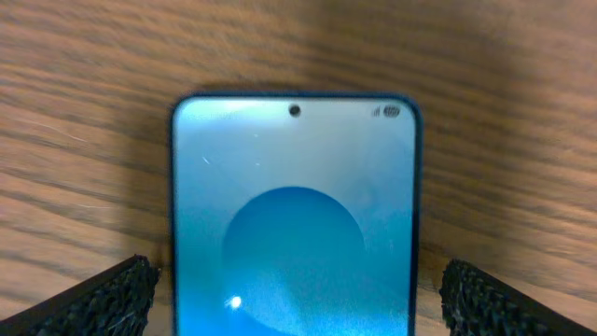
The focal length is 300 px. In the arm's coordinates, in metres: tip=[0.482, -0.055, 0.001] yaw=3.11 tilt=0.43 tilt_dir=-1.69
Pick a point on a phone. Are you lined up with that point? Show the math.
Phone: pixel (297, 161)
Spot straight below the gripper: (297, 275)
Gap right in the picture ≈ -0.001 m
Gap up in the picture ≈ 0.035 m
Picture right, in the arm's axes = (cos(yaw), sin(yaw)) = (cos(3.11), sin(3.11)) = (-1.000, 0.032)
Picture up, in the arm's axes = (-sin(yaw), cos(yaw)) = (-0.032, -1.000)
Move = gap right × picture right + gap up × picture up = -0.001 × (-1.000, 0.032) + 0.035 × (-0.032, -1.000) = (0.000, -0.035) m
Target = tip + move = (0.482, -0.055) + (0.000, -0.035) = (0.482, -0.090) m
Length of the move = √(0.000² + (-0.035)²) = 0.035 m
Lined up (within 0.02 m)? 0.035 ≥ 0.02, so no
